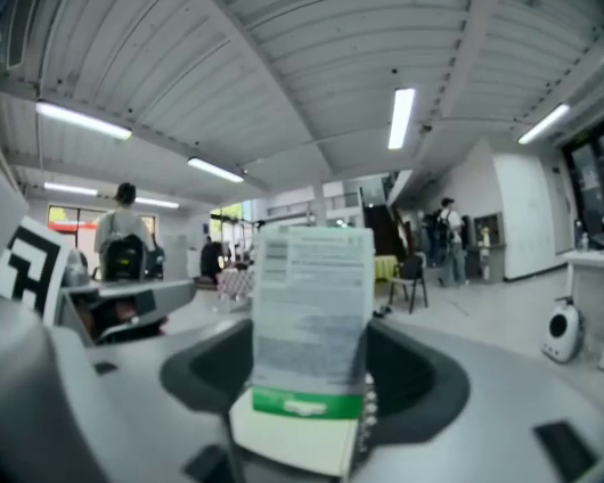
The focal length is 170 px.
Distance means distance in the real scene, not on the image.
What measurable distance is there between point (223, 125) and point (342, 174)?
280.3 centimetres

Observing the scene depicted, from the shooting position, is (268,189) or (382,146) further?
(268,189)

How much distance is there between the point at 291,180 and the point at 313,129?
208.7cm

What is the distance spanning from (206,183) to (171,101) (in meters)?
2.636

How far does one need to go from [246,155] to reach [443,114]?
3.380 meters

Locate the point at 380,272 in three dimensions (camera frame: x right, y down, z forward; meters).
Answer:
(1.333, 0.541, 2.750)

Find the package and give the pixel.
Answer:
[312, 314]

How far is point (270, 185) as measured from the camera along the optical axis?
4664 millimetres

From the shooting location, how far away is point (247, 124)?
217.1 cm

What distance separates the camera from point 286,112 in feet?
6.582

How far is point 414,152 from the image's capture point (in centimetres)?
304.8

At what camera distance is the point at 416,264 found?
2.108 metres

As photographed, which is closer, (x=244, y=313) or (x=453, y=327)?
(x=453, y=327)

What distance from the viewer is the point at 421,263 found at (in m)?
2.079

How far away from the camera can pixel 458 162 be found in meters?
2.917

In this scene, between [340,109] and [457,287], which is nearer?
[340,109]

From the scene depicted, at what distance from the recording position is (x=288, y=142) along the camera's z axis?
9.060 feet

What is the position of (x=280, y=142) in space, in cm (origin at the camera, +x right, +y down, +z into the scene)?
(-37.6, -172.0, 273.3)
